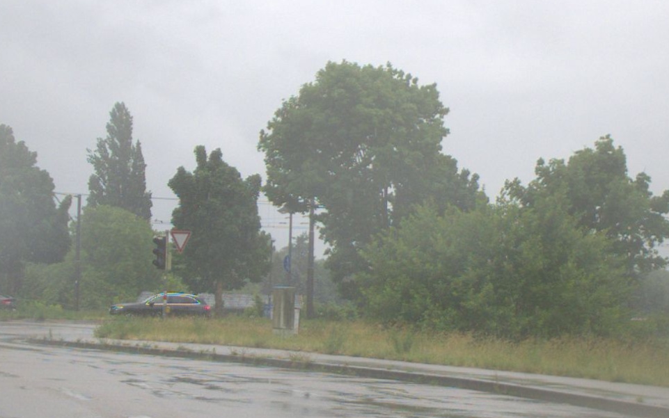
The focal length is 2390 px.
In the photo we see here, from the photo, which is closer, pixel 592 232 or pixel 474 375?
pixel 474 375

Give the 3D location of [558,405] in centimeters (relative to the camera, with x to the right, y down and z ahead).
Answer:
(304, 266, 3238)

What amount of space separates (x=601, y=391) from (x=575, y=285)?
38459mm

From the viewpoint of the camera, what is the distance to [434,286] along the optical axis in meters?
73.6

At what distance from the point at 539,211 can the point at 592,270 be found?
2646mm

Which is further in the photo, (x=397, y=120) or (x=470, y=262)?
(x=397, y=120)

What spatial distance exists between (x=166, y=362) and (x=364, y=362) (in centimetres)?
716

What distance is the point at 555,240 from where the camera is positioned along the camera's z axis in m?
72.7

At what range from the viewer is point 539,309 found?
75.0 m

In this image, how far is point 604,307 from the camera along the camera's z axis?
72.2 meters

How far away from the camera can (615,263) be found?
244 ft

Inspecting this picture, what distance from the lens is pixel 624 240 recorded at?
74.4 m

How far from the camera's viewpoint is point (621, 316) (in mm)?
74570

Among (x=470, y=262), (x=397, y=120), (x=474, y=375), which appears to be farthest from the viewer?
(x=397, y=120)

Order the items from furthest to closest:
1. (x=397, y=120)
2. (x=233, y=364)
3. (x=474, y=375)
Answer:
(x=397, y=120)
(x=233, y=364)
(x=474, y=375)

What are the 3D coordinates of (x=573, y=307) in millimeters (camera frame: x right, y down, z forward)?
(7233, 2960, 72134)

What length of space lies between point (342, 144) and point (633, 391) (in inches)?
1788

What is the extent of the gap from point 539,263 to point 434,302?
3.39 meters

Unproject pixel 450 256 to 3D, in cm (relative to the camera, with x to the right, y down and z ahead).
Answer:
(357, 145, 7387)

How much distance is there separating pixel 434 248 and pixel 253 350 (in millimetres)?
20346

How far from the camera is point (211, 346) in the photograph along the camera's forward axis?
57.6m

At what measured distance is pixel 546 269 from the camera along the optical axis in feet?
236
